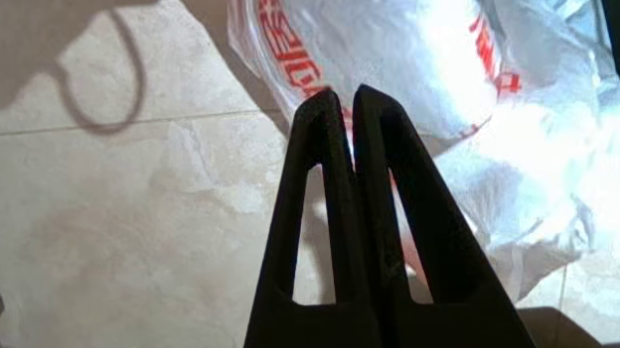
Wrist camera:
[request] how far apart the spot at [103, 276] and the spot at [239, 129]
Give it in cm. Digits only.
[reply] 21.0
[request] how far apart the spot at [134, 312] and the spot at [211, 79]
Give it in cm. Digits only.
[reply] 26.7
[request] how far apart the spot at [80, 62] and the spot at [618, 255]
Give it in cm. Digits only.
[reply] 61.4
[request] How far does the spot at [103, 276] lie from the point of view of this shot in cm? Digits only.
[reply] 65.9
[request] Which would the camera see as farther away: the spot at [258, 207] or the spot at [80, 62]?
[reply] spot at [258, 207]
